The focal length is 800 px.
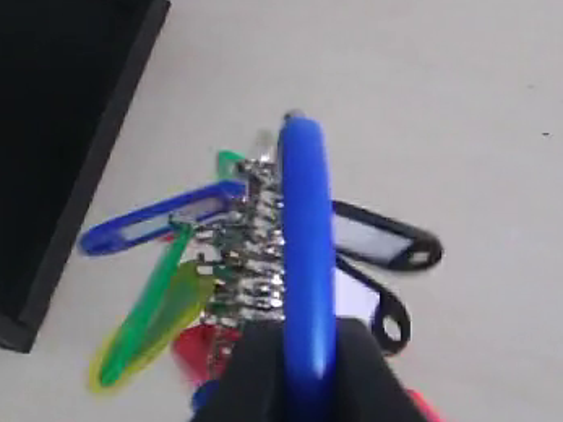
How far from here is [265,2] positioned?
48.9cm

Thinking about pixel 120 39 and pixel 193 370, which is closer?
pixel 193 370

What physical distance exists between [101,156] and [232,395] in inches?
15.07

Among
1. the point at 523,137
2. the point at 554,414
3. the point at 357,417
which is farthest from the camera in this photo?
the point at 523,137

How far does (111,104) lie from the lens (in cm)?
46.2

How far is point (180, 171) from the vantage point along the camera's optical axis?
17.84 inches

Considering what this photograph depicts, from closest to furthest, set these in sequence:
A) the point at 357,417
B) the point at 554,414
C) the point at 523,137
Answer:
the point at 357,417 → the point at 554,414 → the point at 523,137

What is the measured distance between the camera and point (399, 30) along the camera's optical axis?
18.25 inches

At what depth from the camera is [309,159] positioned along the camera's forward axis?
10.9 centimetres

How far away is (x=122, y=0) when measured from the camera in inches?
19.04

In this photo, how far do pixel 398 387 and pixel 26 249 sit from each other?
1.203ft

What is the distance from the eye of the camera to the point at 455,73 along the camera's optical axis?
0.445 meters

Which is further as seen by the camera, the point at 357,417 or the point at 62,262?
the point at 62,262

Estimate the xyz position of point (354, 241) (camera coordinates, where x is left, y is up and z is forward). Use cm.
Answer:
(-3.8, -1.6, 41.6)

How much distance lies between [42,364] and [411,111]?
0.237 m

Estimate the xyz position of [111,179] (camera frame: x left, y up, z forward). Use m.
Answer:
(0.097, 0.018, 0.460)

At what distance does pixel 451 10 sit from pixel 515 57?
0.049 metres

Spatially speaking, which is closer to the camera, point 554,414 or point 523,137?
point 554,414

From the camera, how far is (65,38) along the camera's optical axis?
1.581 ft

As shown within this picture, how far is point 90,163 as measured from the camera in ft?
1.480

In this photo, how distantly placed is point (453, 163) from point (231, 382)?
345mm

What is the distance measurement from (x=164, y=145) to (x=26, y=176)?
7.7 cm

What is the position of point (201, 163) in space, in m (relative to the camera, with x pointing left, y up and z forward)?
(0.045, 0.027, 0.453)
